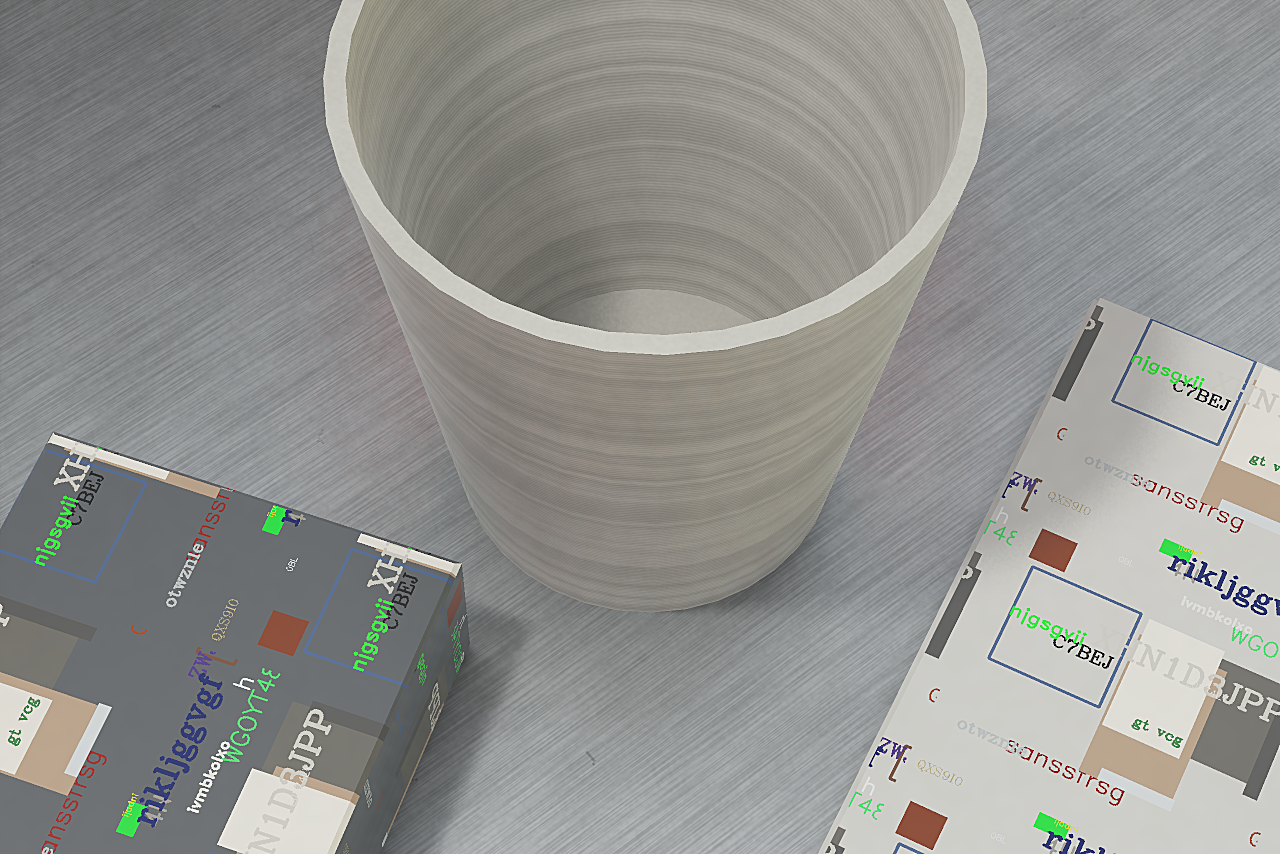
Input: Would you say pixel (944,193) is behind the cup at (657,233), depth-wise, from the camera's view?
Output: no
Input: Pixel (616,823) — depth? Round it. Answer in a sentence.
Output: The depth of pixel (616,823) is 42 centimeters.
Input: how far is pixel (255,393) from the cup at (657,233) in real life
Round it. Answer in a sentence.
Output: The distance from the cup at (657,233) to pixel (255,393) is 7 centimeters.
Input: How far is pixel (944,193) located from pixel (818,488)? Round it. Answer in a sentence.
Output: Measured point to point, pixel (944,193) and pixel (818,488) are 7 centimeters apart.
